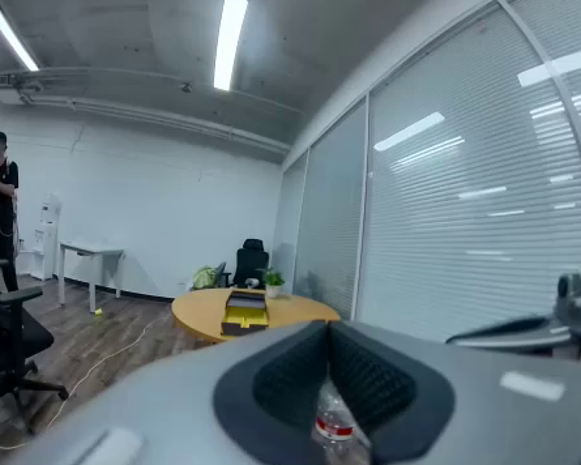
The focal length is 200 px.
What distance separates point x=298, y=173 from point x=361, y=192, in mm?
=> The distance is about 1523 mm.
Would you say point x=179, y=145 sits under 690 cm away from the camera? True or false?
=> True
